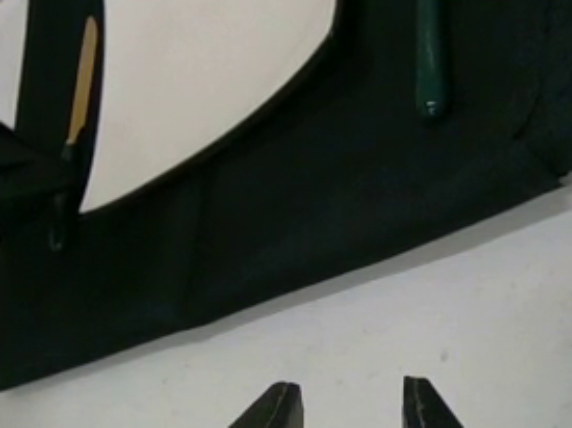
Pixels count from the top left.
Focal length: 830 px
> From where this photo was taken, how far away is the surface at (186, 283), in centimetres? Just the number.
42.9
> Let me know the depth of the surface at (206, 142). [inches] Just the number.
17.2
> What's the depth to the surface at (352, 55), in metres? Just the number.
0.388
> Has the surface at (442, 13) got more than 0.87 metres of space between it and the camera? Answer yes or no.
No.
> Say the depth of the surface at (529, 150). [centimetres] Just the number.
28.2
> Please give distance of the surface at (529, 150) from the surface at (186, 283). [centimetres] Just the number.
20.8
